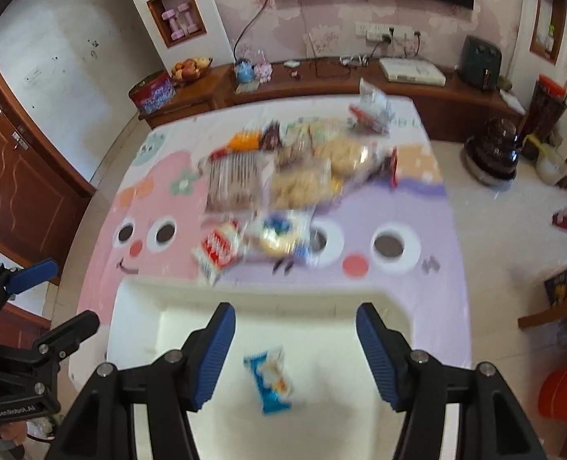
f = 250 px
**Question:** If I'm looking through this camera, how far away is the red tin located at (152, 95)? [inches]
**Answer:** About 40.0 in

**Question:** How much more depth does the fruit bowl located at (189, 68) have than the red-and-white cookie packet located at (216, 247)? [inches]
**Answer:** About 29.5 in

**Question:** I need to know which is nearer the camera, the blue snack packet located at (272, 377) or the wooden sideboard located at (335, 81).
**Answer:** The blue snack packet

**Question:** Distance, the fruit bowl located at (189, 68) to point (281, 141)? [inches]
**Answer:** About 44.1 in

